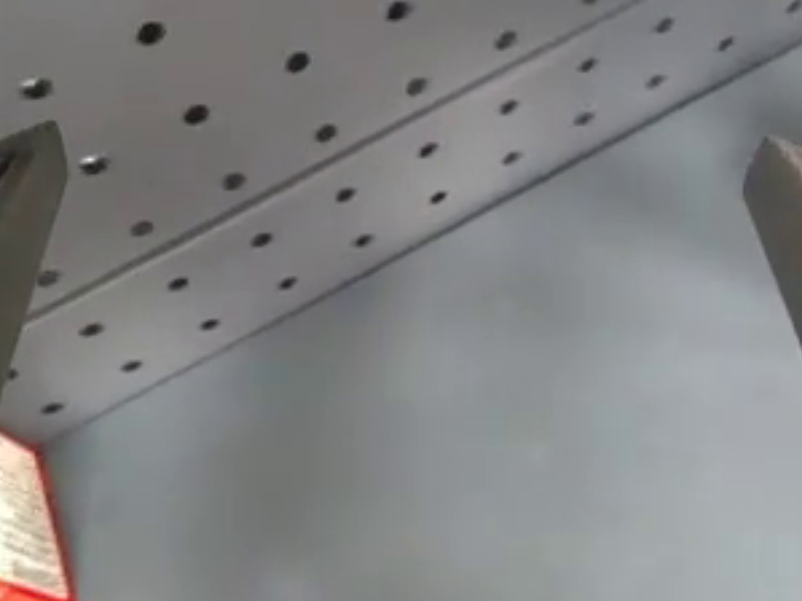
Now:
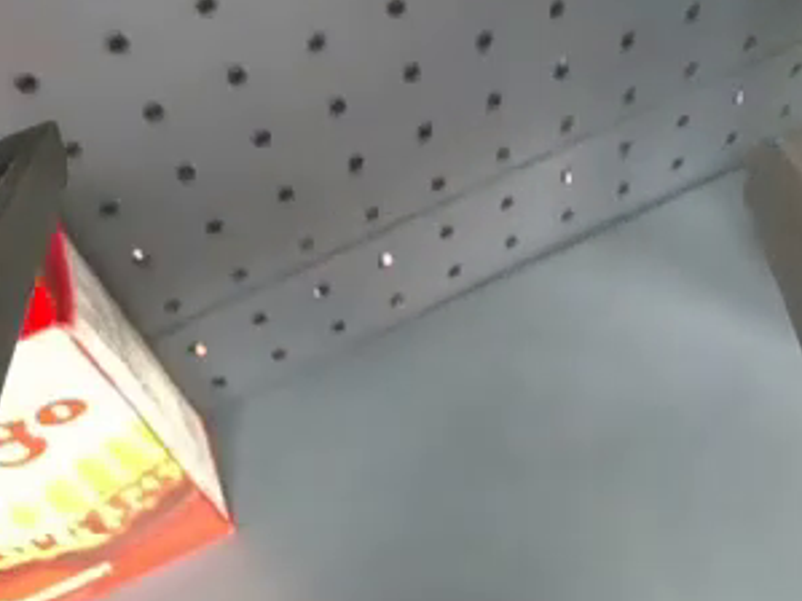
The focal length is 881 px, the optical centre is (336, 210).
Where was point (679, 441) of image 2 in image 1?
[666, 465]
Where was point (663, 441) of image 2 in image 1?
[645, 466]
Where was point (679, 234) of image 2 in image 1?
[658, 175]
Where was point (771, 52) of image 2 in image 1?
out of view
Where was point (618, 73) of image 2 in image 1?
out of view
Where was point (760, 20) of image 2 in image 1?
out of view
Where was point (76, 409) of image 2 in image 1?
out of view
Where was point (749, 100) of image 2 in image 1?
out of view
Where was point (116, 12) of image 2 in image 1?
out of view
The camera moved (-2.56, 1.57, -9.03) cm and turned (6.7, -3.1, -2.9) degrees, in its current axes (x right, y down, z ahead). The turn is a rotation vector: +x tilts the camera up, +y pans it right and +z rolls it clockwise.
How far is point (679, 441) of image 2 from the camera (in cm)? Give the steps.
Same point in image 1: (666, 465)
Lens distortion: small
Without the rotation = (666, 465) rotated by (-6.7, 3.1, 2.9) degrees = (721, 607)
Disparity in y = 607 - 441 = 166 px
Pixels from centre = 607 - 210 = 397 px
Depth = (focal length * move down - pixels from centre * move ahead) / disparity = (881 * 1.57 - 397 * (-9.03)) / 166 = (1383.17 - (-3584.91)) / 166 = 4968.08 / 166 = 29.9 cm
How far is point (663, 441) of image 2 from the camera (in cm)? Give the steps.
Same point in image 1: (645, 466)
Lens distortion: small
Without the rotation = (645, 466) rotated by (-6.7, 3.1, 2.9) degrees = (698, 607)
Disparity in y = 607 - 441 = 166 px
Pixels from centre = 607 - 210 = 397 px
Depth = (focal length * move down - pixels from centre * move ahead) / disparity = (881 * 1.57 - 397 * (-9.03)) / 166 = (1383.17 - (-3584.91)) / 166 = 4968.08 / 166 = 29.9 cm
